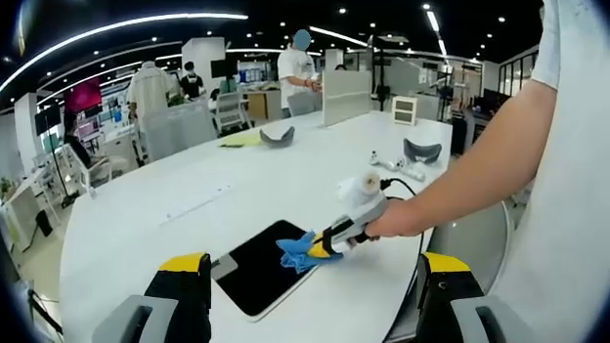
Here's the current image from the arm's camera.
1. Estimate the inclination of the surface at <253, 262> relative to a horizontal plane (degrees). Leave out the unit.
0
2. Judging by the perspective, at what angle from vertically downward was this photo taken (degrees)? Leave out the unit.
63
